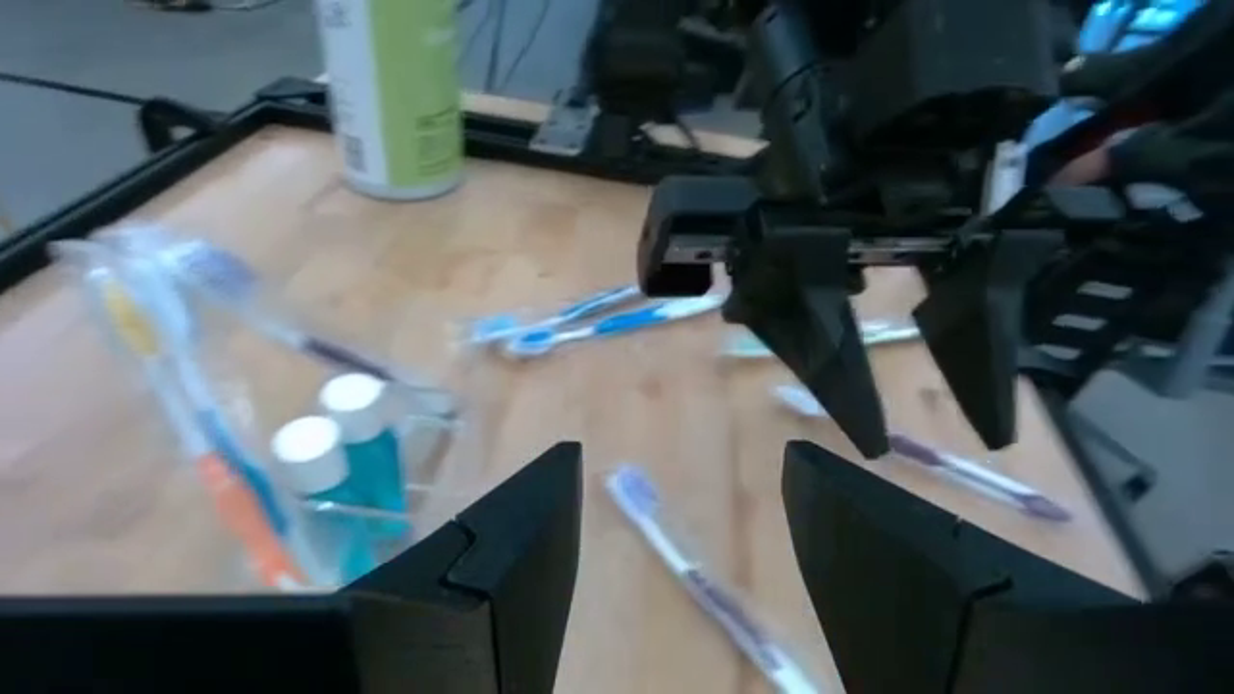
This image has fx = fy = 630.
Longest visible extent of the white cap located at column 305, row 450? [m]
0.029

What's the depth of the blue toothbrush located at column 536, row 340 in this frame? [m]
0.429

